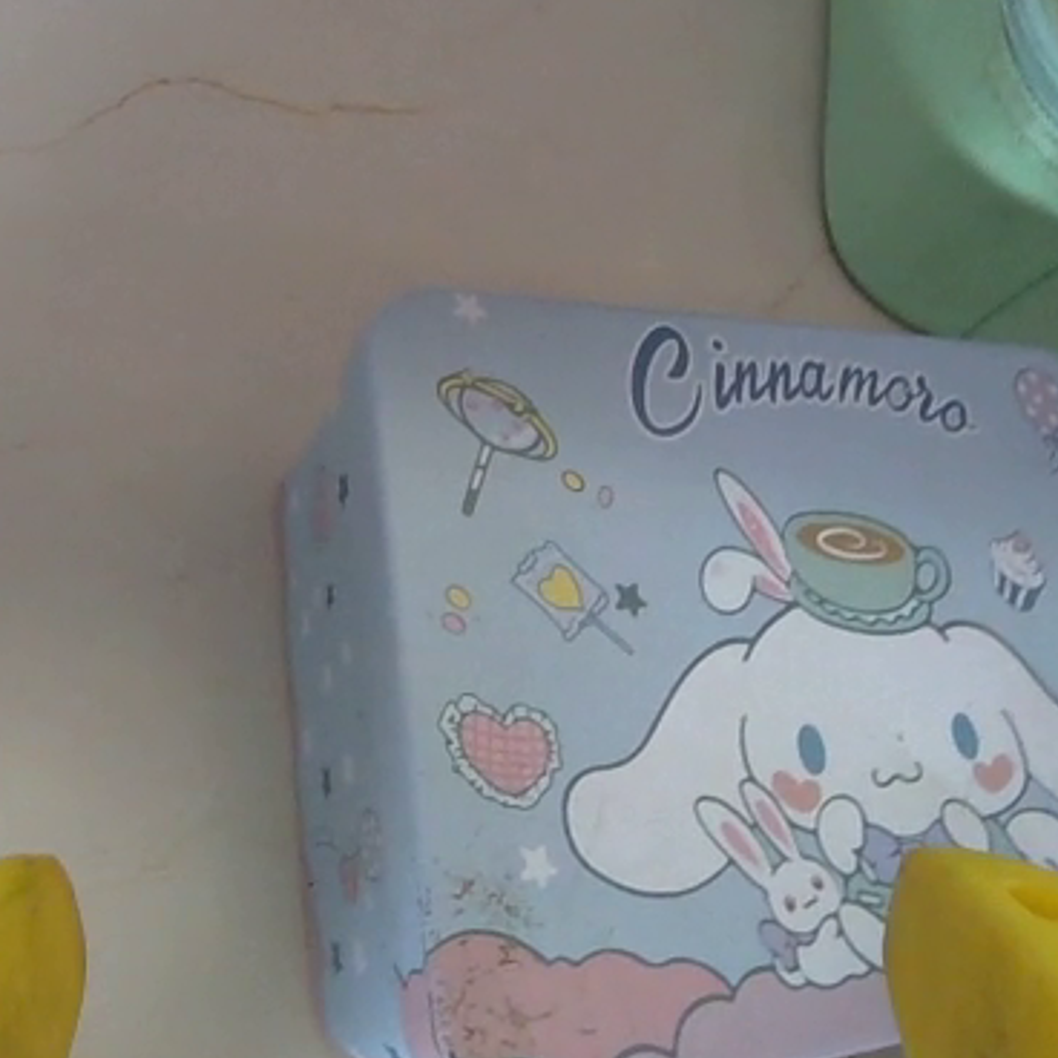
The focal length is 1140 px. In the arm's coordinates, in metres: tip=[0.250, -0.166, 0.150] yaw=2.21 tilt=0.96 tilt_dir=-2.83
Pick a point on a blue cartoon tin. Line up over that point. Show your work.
Blue cartoon tin: at (751, 697)
Spot straight below the gripper: (179, 972)
Gap right in the picture: about 0.076 m
Gap up in the picture: about 0.040 m
Picture right, in the arm's axes = (cos(yaw), sin(yaw)) = (cos(2.21), sin(2.21)) = (-0.597, 0.803)
Picture up, in the arm's axes = (-sin(yaw), cos(yaw)) = (-0.803, -0.597)
Move = gap right * picture right + gap up * picture up = 0.076 * (-0.597, 0.803) + 0.040 * (-0.803, -0.597) = (-0.077, 0.037) m
New position = tip + move = (0.250, -0.166) + (-0.077, 0.037) = (0.173, -0.129) m
Distance to move = sqrt((-0.077)^2 + 0.037^2) = 0.085 m
Lined up before the move (within 0.02 m)? 0.085 >= 0.02, so no
